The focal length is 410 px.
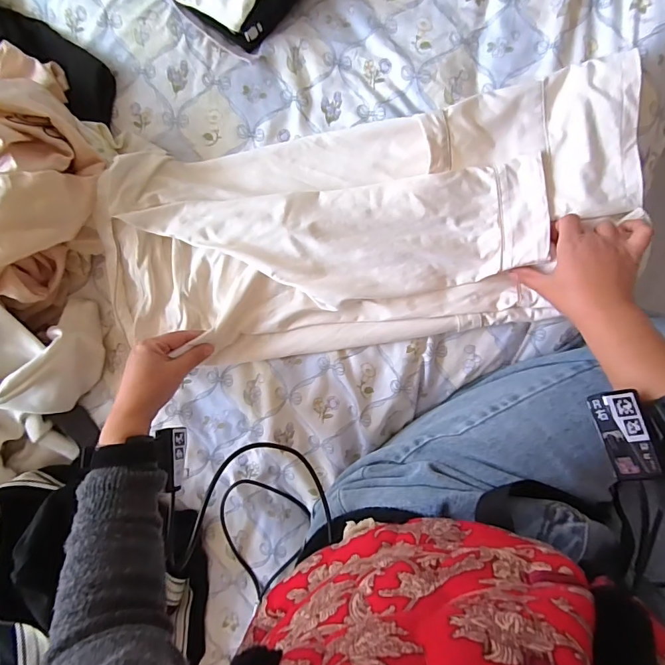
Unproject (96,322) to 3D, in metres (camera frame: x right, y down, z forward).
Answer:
(-0.321, -0.013, 0.556)

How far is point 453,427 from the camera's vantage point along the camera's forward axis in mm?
468

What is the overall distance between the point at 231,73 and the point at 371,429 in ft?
1.593

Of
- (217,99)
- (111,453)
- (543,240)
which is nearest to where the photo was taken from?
(111,453)

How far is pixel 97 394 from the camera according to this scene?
1.882 feet

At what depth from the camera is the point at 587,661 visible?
190 millimetres

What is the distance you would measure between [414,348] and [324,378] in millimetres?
121

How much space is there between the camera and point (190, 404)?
554mm

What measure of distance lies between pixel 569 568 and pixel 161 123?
628 millimetres

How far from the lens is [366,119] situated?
50.8 cm

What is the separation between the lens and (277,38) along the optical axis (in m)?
0.519

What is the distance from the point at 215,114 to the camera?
0.524 m

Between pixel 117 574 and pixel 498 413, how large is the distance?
402 millimetres

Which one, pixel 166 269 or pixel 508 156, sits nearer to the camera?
pixel 508 156

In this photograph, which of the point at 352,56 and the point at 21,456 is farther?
the point at 21,456

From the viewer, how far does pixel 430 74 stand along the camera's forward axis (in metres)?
0.491

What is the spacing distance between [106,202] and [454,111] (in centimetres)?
42.1

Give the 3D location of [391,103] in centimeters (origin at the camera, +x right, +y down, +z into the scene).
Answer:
(7.3, -28.1, 50.4)

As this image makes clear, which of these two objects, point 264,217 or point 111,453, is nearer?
point 111,453

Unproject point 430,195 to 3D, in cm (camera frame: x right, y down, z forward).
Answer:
(11.6, -16.2, 48.4)

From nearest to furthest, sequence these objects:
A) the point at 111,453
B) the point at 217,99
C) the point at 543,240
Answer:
the point at 111,453, the point at 543,240, the point at 217,99

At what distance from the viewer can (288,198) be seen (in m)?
0.493
